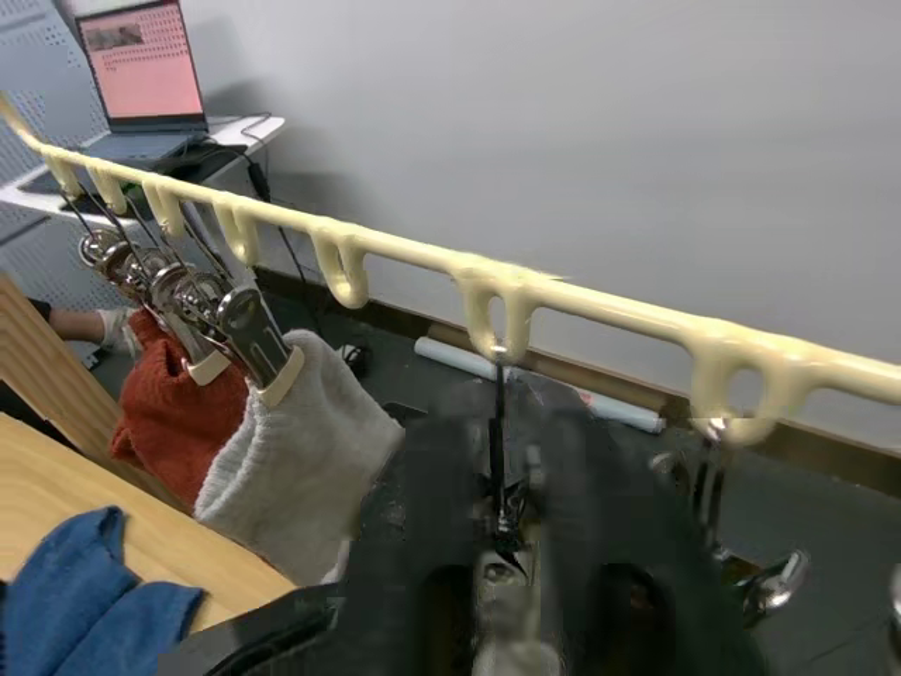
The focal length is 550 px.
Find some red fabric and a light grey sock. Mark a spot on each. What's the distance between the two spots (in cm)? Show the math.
Red fabric: pixel (176, 423), depth: about 21.5 cm
Light grey sock: pixel (289, 479), depth: about 20.8 cm
Difference in the image plane: about 5.1 cm
Depth difference = 21.5 - 20.8 = 0.7 cm
Total distance = sqrt(difference in the image plane^2 + depth difference^2) = sqrt(5.1^2 + 0.7^2) = 5.1 cm
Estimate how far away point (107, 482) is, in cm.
42.2
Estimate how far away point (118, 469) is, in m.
0.48
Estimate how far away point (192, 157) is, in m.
1.01
